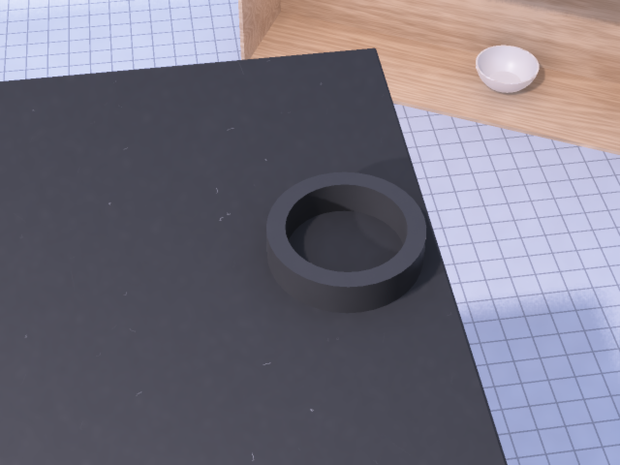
For pixel (447,242) and pixel (440,294), how much farther from the camera is the first (cm)? Round it. Reply in plain English. -> Around 99 centimetres, I think.
Judging by depth only, is pixel (294,201) nearer to the viewer than pixel (339,29)? Reply YES or NO. -> YES
Guess how far pixel (267,243) is from the lens. (in cm) Round it. Reply in plain English. -> It's about 69 centimetres away.
How far off is pixel (38,112) from whoever took this picture (cm)? Round it. Reply in plain English. -> I'd say 81 centimetres.
